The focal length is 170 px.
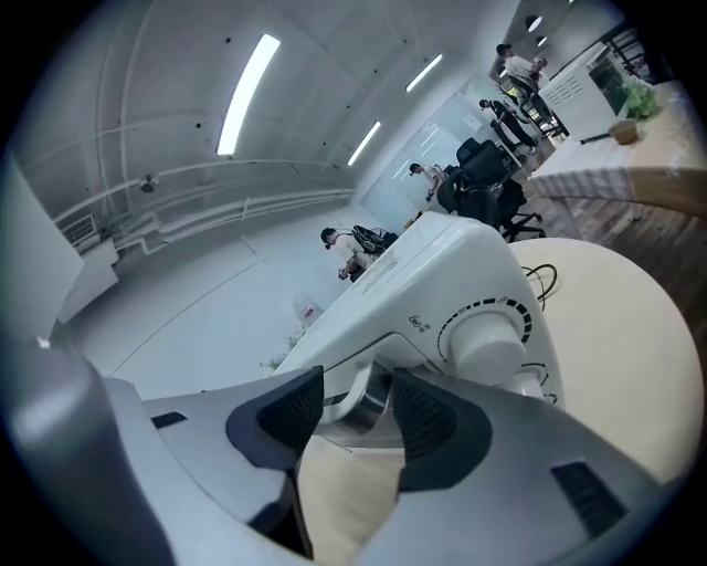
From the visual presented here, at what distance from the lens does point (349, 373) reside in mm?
111

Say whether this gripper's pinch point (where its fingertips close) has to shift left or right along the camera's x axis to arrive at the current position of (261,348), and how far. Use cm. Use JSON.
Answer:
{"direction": "left", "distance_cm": 119.6}

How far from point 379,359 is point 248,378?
2.170 meters

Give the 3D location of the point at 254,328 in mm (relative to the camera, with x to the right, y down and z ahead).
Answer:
(-1335, 563, 1912)

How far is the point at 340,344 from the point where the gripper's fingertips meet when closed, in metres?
0.014

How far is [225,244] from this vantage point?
89.87 inches

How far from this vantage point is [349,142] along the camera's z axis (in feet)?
14.345

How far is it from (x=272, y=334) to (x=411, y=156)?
5674 millimetres

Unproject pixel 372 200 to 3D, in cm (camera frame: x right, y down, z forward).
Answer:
(46.9, -284.3, 530.0)

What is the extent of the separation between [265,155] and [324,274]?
2.910 m

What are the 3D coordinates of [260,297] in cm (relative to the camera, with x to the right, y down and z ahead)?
(-140.7, 18.6, 218.7)

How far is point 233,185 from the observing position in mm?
2468

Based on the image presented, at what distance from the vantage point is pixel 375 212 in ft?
17.909

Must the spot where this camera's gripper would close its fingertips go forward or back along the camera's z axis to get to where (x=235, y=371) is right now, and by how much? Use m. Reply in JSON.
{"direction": "forward", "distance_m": 1.402}

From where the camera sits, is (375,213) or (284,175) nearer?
(284,175)

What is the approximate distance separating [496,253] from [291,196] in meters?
3.906

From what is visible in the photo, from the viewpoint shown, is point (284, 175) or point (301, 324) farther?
point (284, 175)

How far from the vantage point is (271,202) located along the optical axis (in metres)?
2.780

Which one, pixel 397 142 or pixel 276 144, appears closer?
pixel 276 144

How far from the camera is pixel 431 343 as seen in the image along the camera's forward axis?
0.308 feet

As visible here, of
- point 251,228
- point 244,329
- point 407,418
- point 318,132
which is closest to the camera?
point 407,418

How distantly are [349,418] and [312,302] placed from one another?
240.2 cm

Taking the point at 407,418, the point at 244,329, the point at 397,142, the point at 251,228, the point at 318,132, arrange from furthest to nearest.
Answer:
the point at 397,142 > the point at 318,132 > the point at 251,228 > the point at 244,329 > the point at 407,418

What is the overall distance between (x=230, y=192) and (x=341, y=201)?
3871 millimetres

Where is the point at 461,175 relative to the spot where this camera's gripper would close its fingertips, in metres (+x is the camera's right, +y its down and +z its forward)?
(0.421, -0.497, 0.440)

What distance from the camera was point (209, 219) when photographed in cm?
184.0

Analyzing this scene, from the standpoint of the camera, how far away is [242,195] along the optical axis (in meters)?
2.628
